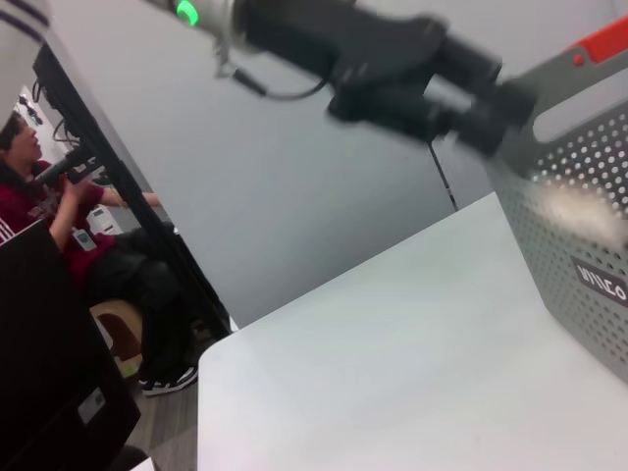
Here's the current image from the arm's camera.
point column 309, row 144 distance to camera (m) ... 0.857
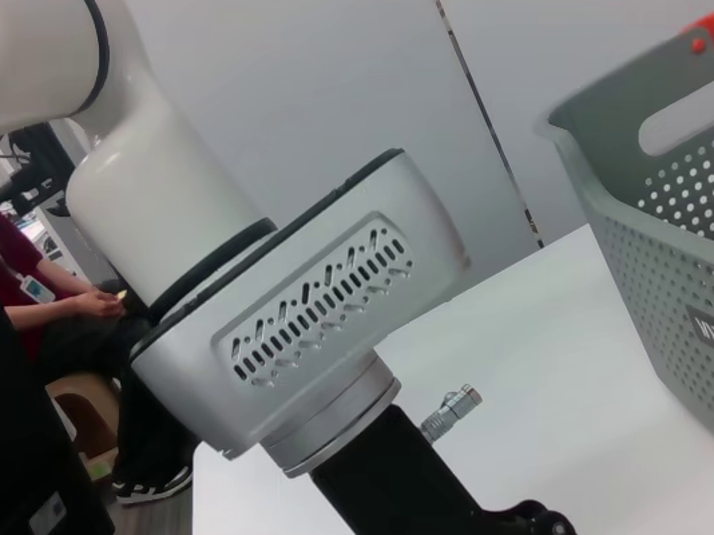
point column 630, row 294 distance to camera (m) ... 0.475
